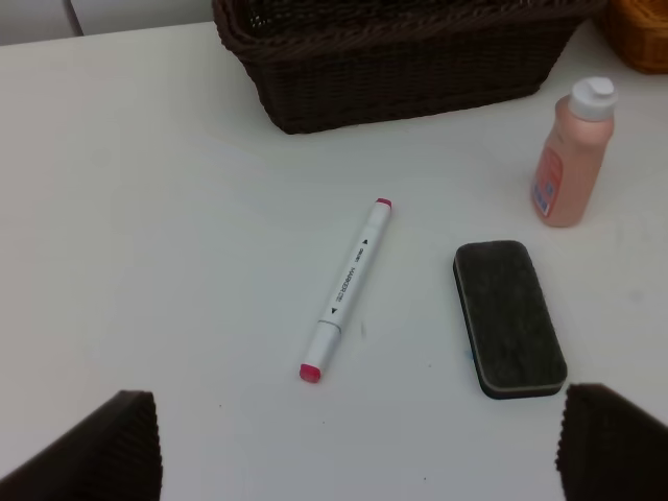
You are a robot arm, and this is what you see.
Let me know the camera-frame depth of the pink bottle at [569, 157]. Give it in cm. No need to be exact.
Its depth is about 43 cm.
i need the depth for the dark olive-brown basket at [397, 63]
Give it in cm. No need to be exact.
Roughly 50 cm.
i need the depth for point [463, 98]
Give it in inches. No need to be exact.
It's 22 in away.
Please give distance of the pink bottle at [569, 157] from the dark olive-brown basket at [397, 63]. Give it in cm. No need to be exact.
I get 15 cm.
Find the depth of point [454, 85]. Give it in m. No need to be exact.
That's 0.54 m.
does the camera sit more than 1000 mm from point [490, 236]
No.
